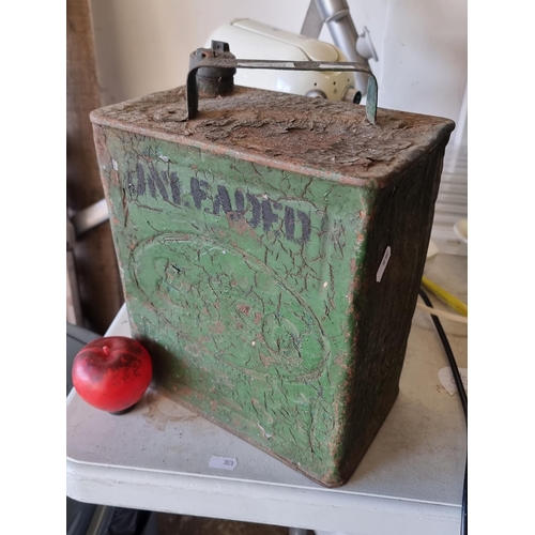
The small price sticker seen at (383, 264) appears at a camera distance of 600mm.
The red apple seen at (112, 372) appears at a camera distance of 702mm.
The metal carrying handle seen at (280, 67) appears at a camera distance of 616mm.
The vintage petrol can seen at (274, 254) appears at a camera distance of 612mm.
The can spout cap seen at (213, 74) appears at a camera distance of 697mm.
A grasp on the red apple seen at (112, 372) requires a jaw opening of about 71mm.
